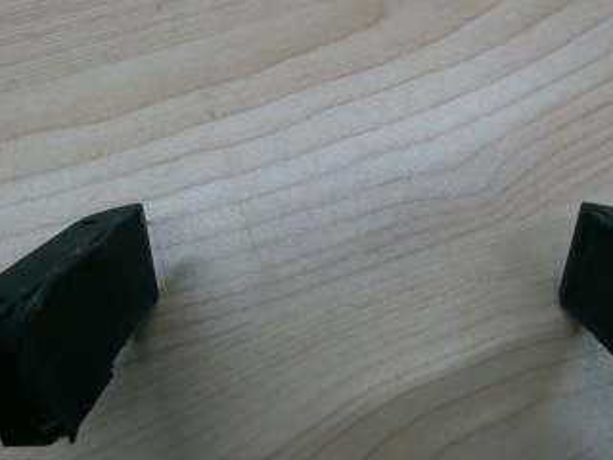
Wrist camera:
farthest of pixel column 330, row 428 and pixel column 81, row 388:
pixel column 330, row 428
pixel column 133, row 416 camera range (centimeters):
9
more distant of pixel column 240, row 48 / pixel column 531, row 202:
pixel column 240, row 48
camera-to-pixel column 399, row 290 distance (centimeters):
10
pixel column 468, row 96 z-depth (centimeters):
12
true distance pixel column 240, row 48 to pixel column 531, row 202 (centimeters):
9
